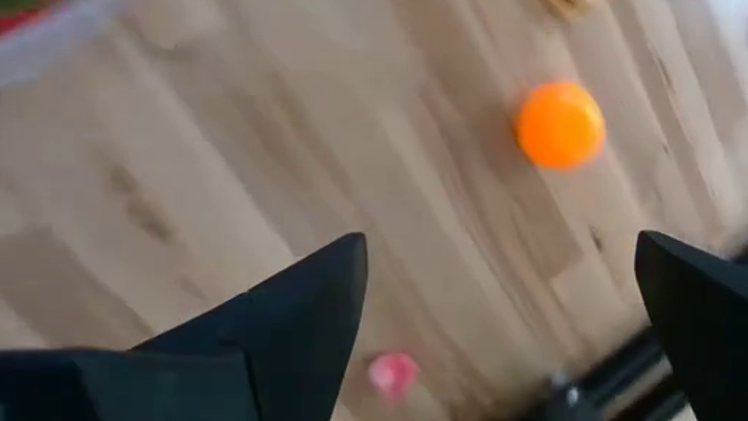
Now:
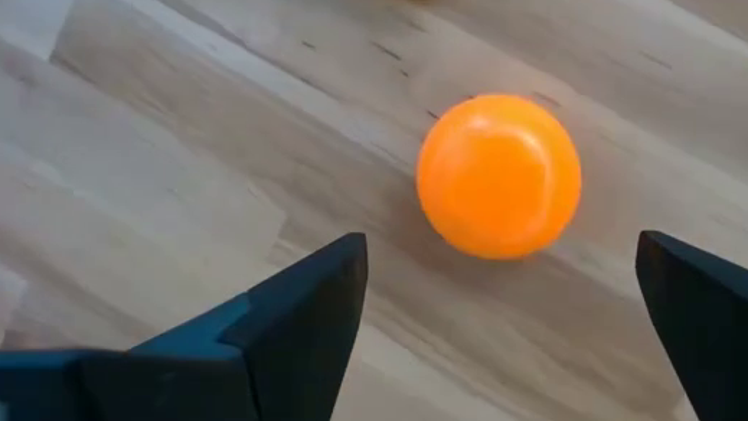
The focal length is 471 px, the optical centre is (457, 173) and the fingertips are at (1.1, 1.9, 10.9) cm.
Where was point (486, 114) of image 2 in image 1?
[570, 93]
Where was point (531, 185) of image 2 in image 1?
[583, 137]
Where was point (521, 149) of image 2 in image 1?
[587, 121]
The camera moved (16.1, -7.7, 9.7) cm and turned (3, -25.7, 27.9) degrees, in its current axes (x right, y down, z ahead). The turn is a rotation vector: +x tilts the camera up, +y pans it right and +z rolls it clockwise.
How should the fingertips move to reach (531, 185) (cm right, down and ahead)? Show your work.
In image 1: (583, 137)
Lens distortion: small
Corrected for the turn = (583, 137) rotated by (-3, 25.7, -27.9) degrees = (811, 28)
Shift in x = 811 - 531 = 280 px
Pixels from centre = 811 - 457 = 354 px
Depth = (focal length * move right - pixels from centre * move ahead) / shift = (471 * 16.1 - 354 * 9.7) / 280 = (7583.1 - 3433.8) / 280 = 4149.3 / 280 = 14.8 cm
Right of the camera = (x - centre x) * depth / focal length = (531 - 457) * 14.8 / 471 = 2.3 cm
Down from the camera = (y - centre y) * depth / focal length = (185 - 173) * 14.8 / 471 = 0.4 cm
From the fingertips = (right, down, depth) - fingertips = (2.3, 0.4, 14.8) - (1.1, 1.9, 10.9) = (1.2, -1.5, 3.9) cm
Between the fingers? no
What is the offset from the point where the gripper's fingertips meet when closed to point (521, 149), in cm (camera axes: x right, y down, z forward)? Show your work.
In image 1: (587, 121)
Lens distortion: small
Corrected for the turn = (587, 121) rotated by (-3, 25.7, -27.9) degrees = (806, 8)
Shift in x = 806 - 521 = 285 px
Pixels from centre = 806 - 457 = 349 px
Depth = (focal length * move right - pixels from centre * move ahead) / shift = (471 * 16.1 - 349 * 9.7) / 285 = (7583.1 - 3385.3) / 285 = 4197.8 / 285 = 14.7 cm
Right of the camera = (x - centre x) * depth / focal length = (521 - 457) * 14.7 / 471 = 2.0 cm
Down from the camera = (y - centre y) * depth / focal length = (149 - 173) * 14.7 / 471 = -0.7 cm
From the fingertips = (right, down, depth) - fingertips = (2.0, -0.7, 14.7) - (1.1, 1.9, 10.9) = (0.9, -2.6, 3.8) cm
Between the fingers? no
